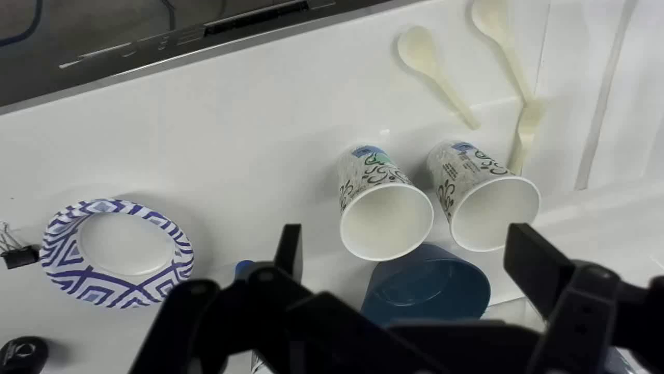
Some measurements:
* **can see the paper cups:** True
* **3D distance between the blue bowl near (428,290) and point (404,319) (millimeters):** 56
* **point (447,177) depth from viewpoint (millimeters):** 395
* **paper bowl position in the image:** (126,243)
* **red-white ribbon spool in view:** False
